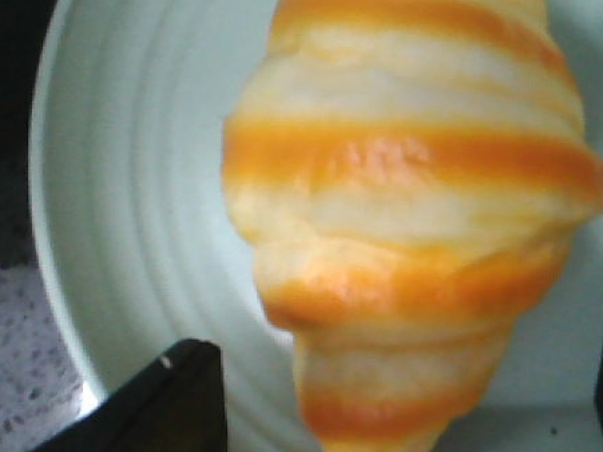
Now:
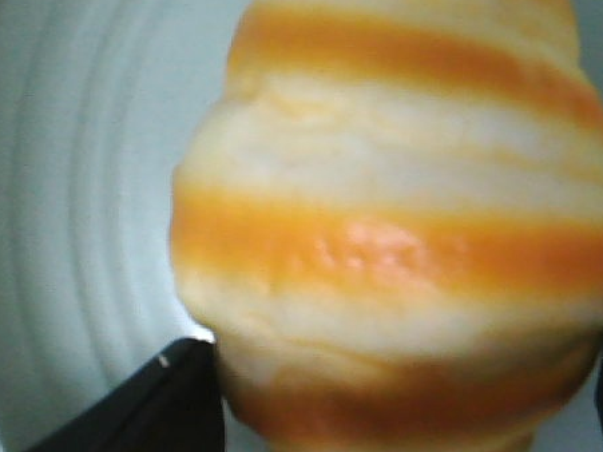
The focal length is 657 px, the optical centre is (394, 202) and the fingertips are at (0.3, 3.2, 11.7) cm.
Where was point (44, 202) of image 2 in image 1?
[111, 154]
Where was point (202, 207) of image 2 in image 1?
[255, 133]
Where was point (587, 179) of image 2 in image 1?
[552, 110]
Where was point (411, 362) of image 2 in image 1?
[417, 244]
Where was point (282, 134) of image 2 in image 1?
[317, 76]
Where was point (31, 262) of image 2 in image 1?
[100, 203]
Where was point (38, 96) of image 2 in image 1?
[108, 65]
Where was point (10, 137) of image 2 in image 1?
[85, 98]
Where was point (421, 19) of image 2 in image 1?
out of view
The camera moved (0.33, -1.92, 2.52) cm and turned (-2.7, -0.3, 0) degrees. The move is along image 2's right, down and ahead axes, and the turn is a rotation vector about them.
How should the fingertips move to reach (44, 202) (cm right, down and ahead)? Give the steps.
In image 1: (111, 154)
Lens distortion: small
Without the rotation = (111, 154) rotated by (2.7, 0.3, 0) degrees = (114, 123)
Shift in y = 123 − 202 = -79 px
Pixels from centre = 123 − 202 = -79 px
Depth = (focal length × move down − pixels from centre × move ahead) / shift = (657 × (-1.92) − (-79) × 2.52) / (-79) = (-1261.44 − (-199.08)) / (-79) = -1062.36 / (-79) = 13.4 cm
Right of the camera = (x − centre x) × depth / focal length = (44 − 394) × 13.4 / 657 = -7.1 cm
Down from the camera = (y − centre y) × depth / focal length = (202 − 202) × 13.4 / 657 = 0.0 cm
From the fingertips = (right, down, depth) − fingertips = (-7.1, 0.0, 13.4) − (0.3, 3.2, 11.7) = (-7.4, -3.2, 1.7) cm
If I closed now, would that point be between the fingertips? no
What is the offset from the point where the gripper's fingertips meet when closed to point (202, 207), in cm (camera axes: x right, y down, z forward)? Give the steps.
In image 1: (255, 133)
Lens distortion: small
Without the rotation = (255, 133) rotated by (2.7, 0.3, 0) degrees = (258, 102)
Shift in y = 102 − 207 = -105 px
Pixels from centre = 102 − 202 = -100 px
Depth = (focal length × move down − pixels from centre × move ahead) / shift = (657 × (-1.92) − (-100) × 2.52) / (-105) = (-1261.44 − (-252)) / (-105) = -1009.44 / (-105) = 9.6 cm
Right of the camera = (x − centre x) × depth / focal length = (202 − 394) × 9.6 / 657 = -2.8 cm
Down from the camera = (y − centre y) × depth / focal length = (207 − 202) × 9.6 / 657 = 0.1 cm
From the fingertips = (right, down, depth) − fingertips = (-2.8, 0.1, 9.6) − (0.3, 3.2, 11.7) = (-3.1, -3.1, -2.1) cm
If I closed now, would that point be between the fingertips? no
